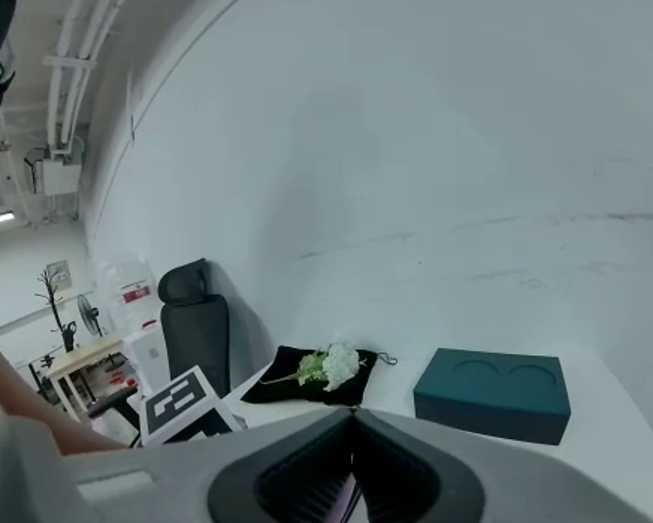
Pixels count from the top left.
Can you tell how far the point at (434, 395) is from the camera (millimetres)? Roughly 285 millimetres.
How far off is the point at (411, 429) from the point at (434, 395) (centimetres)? Roughly 29.0 centimetres.
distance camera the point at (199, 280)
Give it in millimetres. Roughly 814 millimetres.
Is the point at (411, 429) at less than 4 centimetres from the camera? Nope.
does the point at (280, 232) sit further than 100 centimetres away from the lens Nope.
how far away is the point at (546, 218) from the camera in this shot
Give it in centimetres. Roughly 31.4 centimetres.
